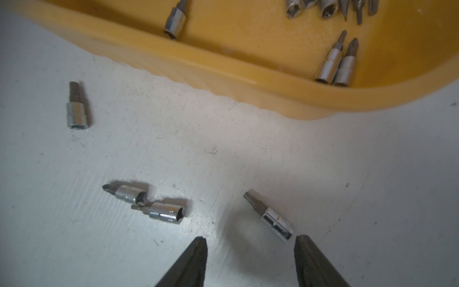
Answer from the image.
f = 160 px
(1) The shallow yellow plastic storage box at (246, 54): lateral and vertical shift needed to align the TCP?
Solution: Slide 2 mm to the right and 92 mm up.
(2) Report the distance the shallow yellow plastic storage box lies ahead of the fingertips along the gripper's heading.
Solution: 71 mm in the pointing direction.
